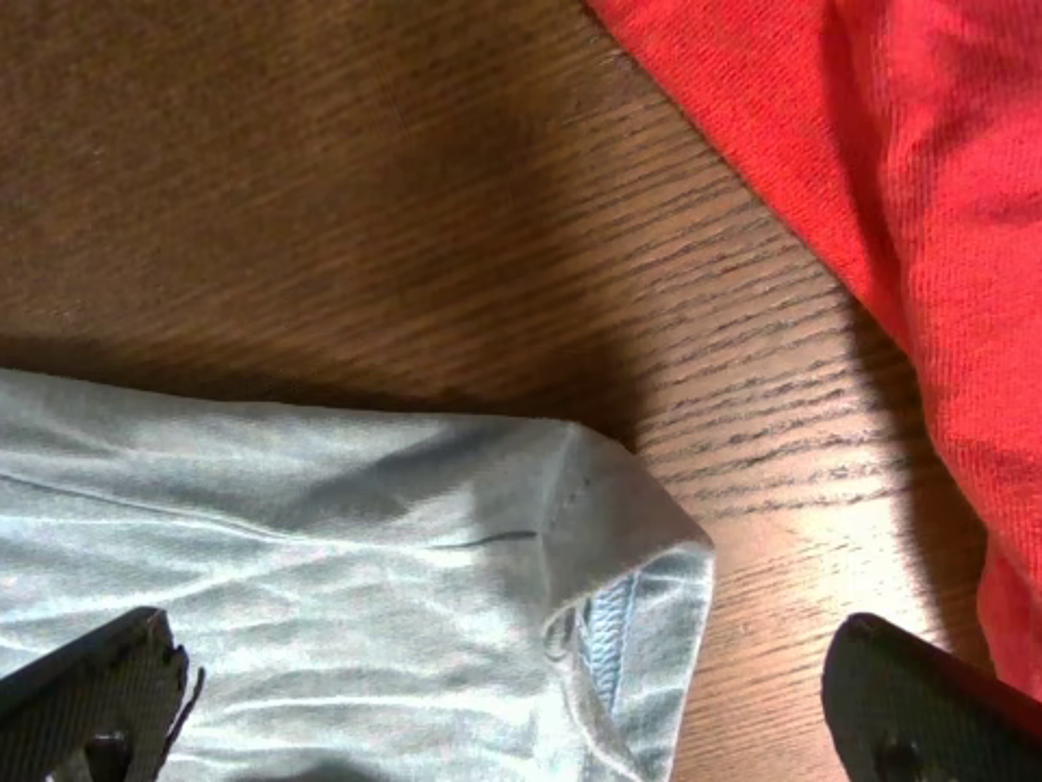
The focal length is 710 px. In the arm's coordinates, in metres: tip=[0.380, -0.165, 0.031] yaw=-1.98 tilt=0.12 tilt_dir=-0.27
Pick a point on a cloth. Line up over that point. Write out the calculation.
Cloth: pixel (424, 574)
Going straight down, the gripper lands at: (506, 511)
Offset right in the picture ≈ -0.016 m
Offset up in the picture ≈ -0.013 m
Picture right, in the arm's axes = (cos(yaw), sin(yaw)) = (cos(-1.98), sin(-1.98)) = (-0.398, -0.917)
Picture up, in the arm's axes = (-sin(yaw), cos(yaw)) = (0.917, -0.398)
Move = offset right × picture right + offset up × picture up = -0.016 × (-0.398, -0.917) + (-0.013) × (0.917, -0.398) = (-0.006, 0.020) m
New position = tip + move = (0.380, -0.165) + (-0.006, 0.020) = (0.374, -0.145) m
Distance to move = √((-0.006)² + 0.020²) = 0.021 m
Lined up before moving (within 0.02 m)? 0.021 ≥ 0.02, so no
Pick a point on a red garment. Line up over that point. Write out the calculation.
Red garment: pixel (964, 137)
Going straight down, the gripper lands at: (506, 511)
Offset right in the picture ≈ 0.062 m
Offset up in the picture ≈ 0.066 m
Picture right, in the arm's axes = (cos(yaw), sin(yaw)) = (cos(-1.98), sin(-1.98)) = (-0.398, -0.917)
Picture up, in the arm's axes = (-sin(yaw), cos(yaw)) = (0.917, -0.398)
Move = offset right × picture right + offset up × picture up = 0.062 × (-0.398, -0.917) + 0.066 × (0.917, -0.398) = (0.036, -0.083) m
New position = tip + move = (0.380, -0.165) + (0.036, -0.083) = (0.416, -0.248) m
Distance to move = √(0.036² + (-0.083)²) = 0.090 m
Lined up before moving (within 0.02 m)? 0.090 ≥ 0.02, so no
